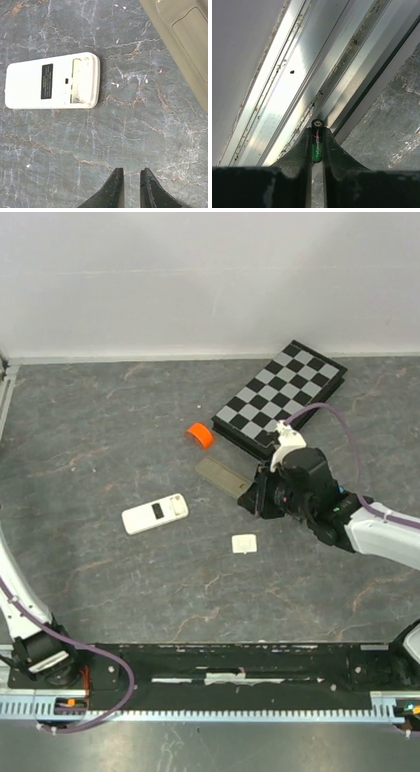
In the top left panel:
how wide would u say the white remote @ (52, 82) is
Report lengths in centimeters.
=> 5.4 cm
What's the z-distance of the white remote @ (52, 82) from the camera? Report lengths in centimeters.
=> 28.4 cm
